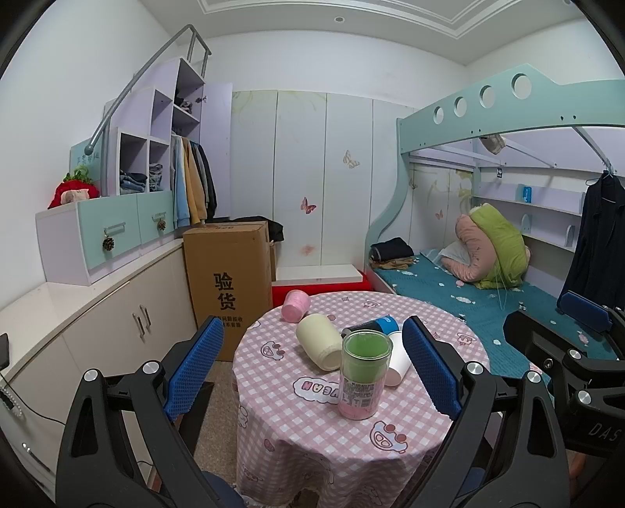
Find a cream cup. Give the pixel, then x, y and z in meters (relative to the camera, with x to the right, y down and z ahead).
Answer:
[318,341], at (0.011, 0.157, 0.401)

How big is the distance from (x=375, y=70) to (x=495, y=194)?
151.2cm

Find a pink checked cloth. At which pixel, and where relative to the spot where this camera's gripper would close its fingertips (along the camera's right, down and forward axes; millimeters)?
(313,442), offset (1, 224, 120)

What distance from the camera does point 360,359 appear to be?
25.9cm

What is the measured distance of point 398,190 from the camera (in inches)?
72.76

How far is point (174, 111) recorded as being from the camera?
3.712ft

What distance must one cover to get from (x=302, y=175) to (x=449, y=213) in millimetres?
1373

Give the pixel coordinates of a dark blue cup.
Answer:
(375, 325)

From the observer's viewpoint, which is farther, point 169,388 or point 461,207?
point 461,207

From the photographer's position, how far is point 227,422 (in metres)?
0.862

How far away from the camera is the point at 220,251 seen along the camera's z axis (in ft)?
3.731

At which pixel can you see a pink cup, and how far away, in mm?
(296,306), 562 mm

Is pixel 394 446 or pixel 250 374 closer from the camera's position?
pixel 394 446

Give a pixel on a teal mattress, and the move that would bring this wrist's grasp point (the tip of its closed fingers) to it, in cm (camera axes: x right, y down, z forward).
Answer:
(488, 308), offset (99.0, 28.8, 92.4)

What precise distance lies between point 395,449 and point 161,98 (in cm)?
164.0

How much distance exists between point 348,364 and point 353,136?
5.952ft

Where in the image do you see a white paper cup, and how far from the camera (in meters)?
(399, 361), 0.348 meters

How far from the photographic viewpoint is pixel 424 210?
6.325ft

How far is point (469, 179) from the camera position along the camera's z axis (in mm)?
1896

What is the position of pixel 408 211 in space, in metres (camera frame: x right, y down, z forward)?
(0.815, -0.344, 1.916)

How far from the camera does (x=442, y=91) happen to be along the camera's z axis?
168.0 centimetres

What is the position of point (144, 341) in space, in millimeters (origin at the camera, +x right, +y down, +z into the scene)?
(-643, 343, 703)
